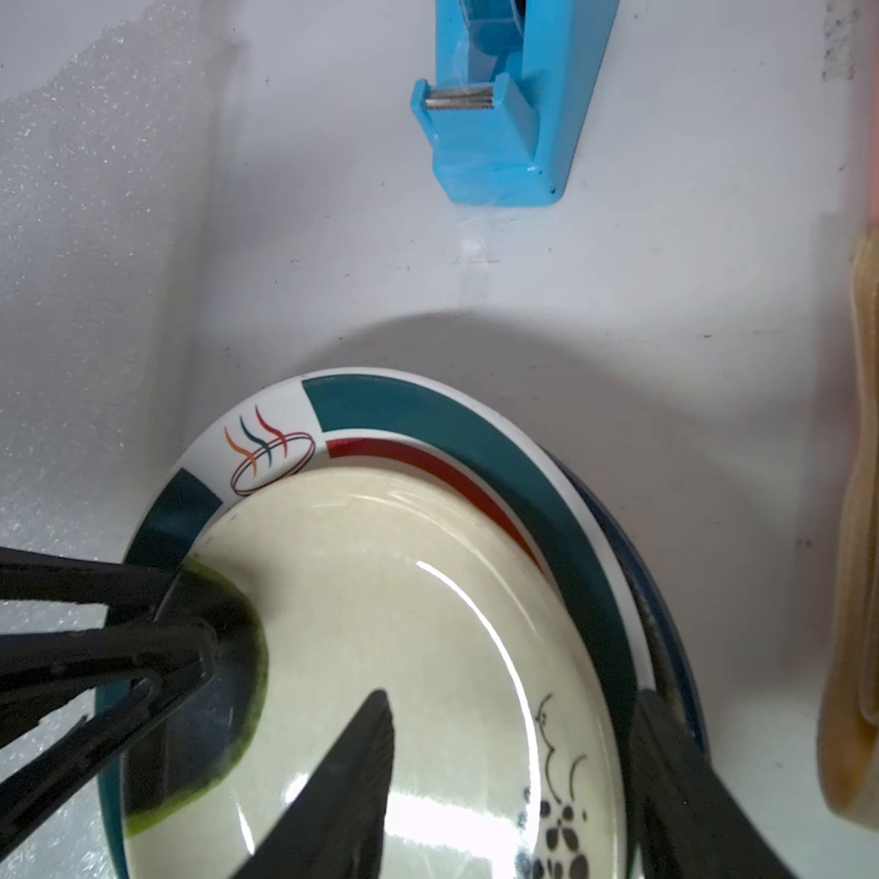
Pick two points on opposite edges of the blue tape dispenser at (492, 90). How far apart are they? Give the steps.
Actual size ~ 5.6 cm
Edges: (437, 76), (585, 114)
Size in pixels = sqrt((585 - 437)**2 + (114 - 76)**2) = 153 px
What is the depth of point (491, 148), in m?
0.166
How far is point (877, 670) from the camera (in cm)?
11.0
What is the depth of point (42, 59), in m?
0.369
